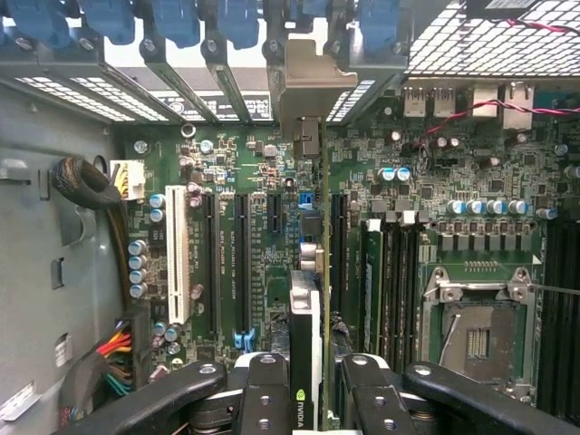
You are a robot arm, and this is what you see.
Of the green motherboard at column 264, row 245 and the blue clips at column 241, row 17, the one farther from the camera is the green motherboard.
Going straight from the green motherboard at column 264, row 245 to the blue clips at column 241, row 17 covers 0.149 m.
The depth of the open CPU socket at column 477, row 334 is 0.238 m.
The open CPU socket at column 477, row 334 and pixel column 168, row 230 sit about 0.214 m from each other.
